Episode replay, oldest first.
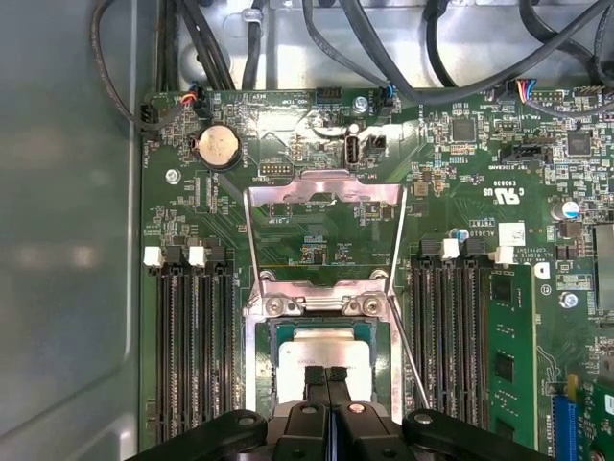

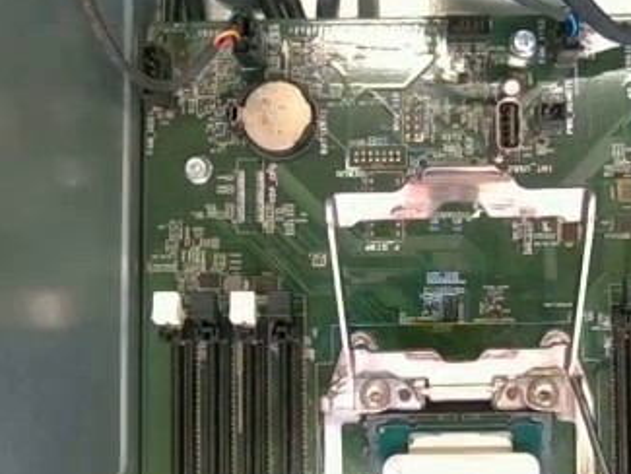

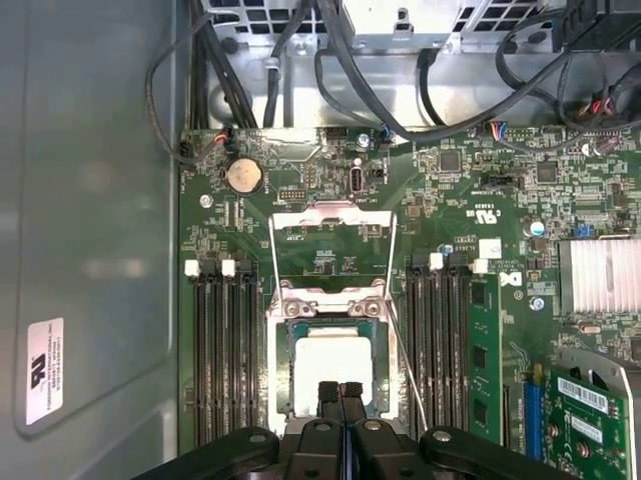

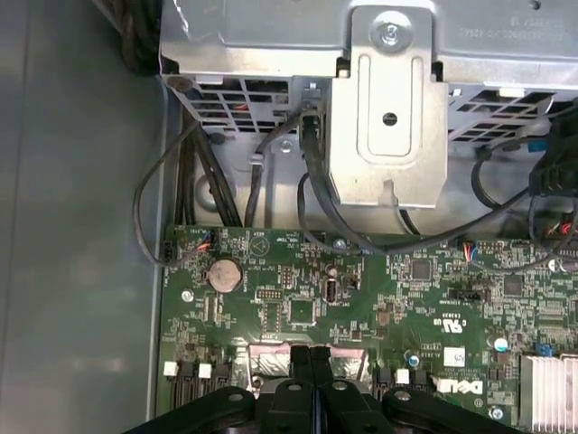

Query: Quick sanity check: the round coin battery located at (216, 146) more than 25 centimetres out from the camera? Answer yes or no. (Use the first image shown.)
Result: No
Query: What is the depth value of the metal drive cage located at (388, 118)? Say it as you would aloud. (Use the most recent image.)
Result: Fifteen centimetres
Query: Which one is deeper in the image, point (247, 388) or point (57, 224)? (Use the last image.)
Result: Point (247, 388)
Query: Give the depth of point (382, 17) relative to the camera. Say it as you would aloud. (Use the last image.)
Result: Fifteen centimetres
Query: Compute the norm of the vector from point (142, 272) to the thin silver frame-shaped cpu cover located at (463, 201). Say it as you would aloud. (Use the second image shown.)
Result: Nine centimetres
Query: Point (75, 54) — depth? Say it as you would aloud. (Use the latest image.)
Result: Thirteen centimetres
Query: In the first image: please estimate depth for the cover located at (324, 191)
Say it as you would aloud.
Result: Eighteen centimetres
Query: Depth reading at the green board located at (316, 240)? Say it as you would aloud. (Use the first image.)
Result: Nineteen centimetres
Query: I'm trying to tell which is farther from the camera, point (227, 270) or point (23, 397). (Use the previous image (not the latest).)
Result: Point (227, 270)
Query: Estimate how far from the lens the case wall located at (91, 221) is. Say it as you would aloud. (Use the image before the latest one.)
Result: Fifteen centimetres
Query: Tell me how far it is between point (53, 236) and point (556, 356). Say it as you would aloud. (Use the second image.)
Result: Thirteen centimetres
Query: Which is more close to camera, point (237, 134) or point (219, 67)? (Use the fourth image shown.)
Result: Point (219, 67)
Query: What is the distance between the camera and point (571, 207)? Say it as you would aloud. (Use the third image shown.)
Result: Twenty-four centimetres
